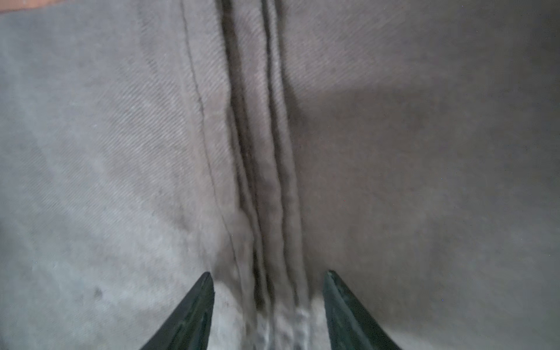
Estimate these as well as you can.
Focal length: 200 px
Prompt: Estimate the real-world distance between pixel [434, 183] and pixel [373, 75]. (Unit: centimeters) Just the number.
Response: 4.8

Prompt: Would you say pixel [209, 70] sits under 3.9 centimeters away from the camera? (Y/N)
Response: N

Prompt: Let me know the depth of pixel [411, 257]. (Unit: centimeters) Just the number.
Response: 8.6

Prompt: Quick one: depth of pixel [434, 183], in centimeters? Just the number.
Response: 7.9

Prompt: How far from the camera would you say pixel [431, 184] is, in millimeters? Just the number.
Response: 80

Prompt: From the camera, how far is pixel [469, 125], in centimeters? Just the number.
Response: 7.4

